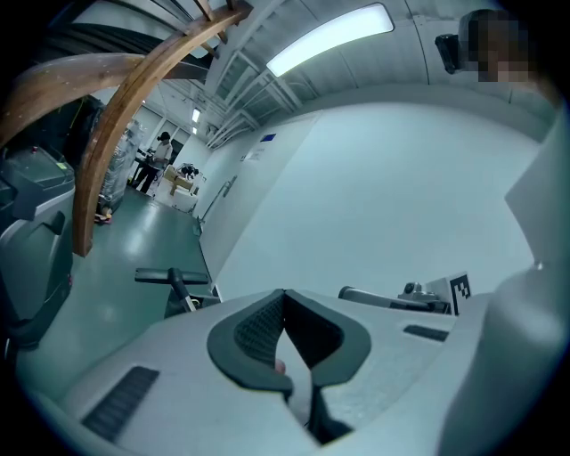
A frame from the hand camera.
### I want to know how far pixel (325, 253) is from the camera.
64.2 cm

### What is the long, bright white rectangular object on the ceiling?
It is a ceiling light fixture that is switched on.

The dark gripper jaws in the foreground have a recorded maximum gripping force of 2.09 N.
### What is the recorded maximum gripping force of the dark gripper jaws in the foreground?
The recorded maximum gripping force is 2.09 N.

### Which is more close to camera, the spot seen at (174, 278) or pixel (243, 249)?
the spot seen at (174, 278)

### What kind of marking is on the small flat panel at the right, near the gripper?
A black and white square-patterned marker

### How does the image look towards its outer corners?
The corners are dark, as is typical of a round fisheye lens view.

